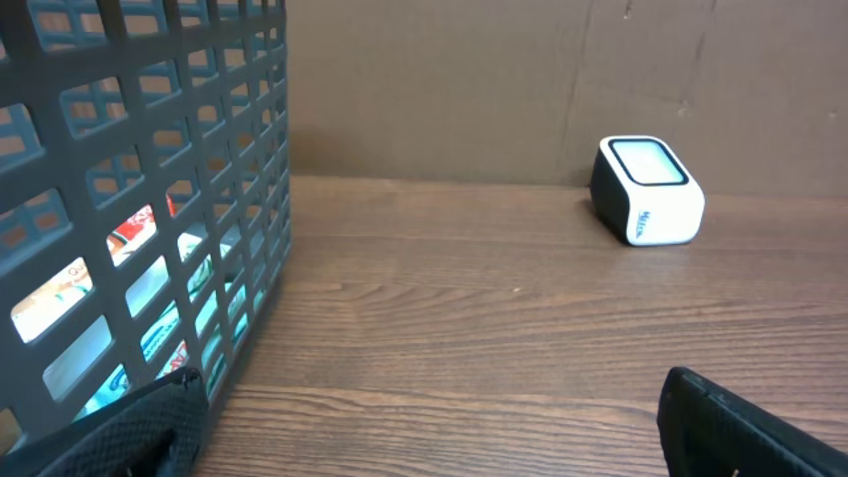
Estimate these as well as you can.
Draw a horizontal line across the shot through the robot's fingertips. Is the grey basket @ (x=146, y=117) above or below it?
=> above
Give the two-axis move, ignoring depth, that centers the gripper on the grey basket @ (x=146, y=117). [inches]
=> 3.9 to the left and 1.8 up
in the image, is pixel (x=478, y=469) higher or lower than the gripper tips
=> lower
